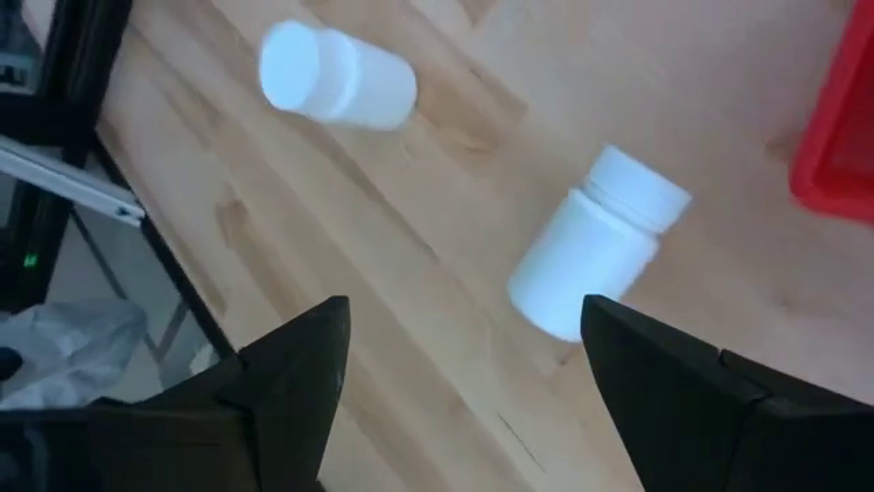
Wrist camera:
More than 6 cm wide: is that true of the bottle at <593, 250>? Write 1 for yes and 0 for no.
0
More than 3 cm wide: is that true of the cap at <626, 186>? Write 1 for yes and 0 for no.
0
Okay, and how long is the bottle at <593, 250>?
about 6.9 cm
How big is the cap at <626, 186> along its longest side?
about 3.4 cm
